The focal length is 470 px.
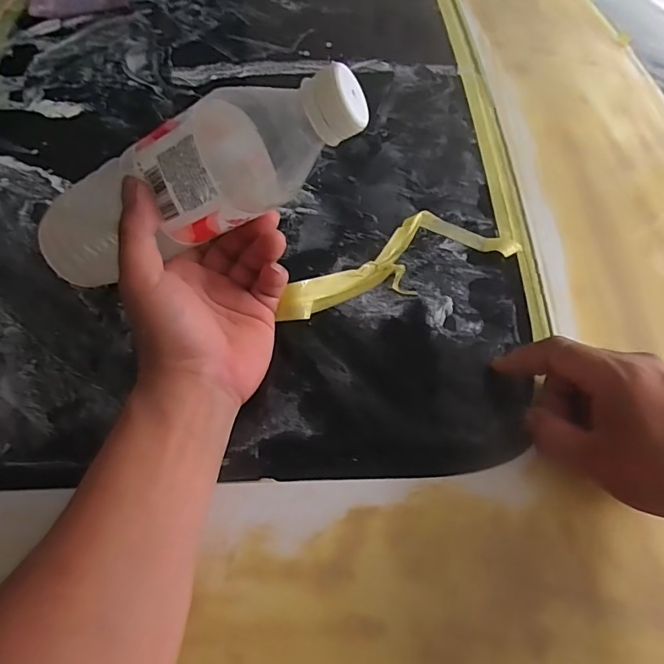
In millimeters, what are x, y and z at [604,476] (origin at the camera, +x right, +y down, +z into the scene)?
(142, 75, 246)

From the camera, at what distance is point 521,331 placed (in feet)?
1.087

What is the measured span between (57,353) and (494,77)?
482 mm

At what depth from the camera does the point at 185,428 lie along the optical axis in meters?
0.243

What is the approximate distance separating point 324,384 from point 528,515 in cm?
14.1

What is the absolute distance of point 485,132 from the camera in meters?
0.437

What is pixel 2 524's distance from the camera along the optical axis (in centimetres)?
27.3

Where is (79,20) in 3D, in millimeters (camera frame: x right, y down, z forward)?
(-296, -365, 555)

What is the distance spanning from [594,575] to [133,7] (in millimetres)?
711

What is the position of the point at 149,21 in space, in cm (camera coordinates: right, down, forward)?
(-21.0, -35.7, 54.4)

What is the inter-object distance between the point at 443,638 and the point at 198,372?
0.614ft

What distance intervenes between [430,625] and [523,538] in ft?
0.230

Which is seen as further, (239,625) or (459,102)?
(459,102)

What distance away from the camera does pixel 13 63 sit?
50.8 centimetres

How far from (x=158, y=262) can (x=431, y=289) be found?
0.621ft

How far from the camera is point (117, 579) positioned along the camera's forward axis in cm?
20.6

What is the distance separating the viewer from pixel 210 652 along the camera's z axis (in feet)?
0.771

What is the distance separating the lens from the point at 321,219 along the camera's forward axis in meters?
0.377

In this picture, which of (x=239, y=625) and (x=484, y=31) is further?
(x=484, y=31)

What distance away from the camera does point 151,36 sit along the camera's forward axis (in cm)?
52.5

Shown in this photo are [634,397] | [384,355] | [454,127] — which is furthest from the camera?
[454,127]

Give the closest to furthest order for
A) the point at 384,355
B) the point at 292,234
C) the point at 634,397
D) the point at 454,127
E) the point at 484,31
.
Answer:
the point at 634,397 < the point at 384,355 < the point at 292,234 < the point at 454,127 < the point at 484,31

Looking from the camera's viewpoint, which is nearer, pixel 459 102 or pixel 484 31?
pixel 459 102
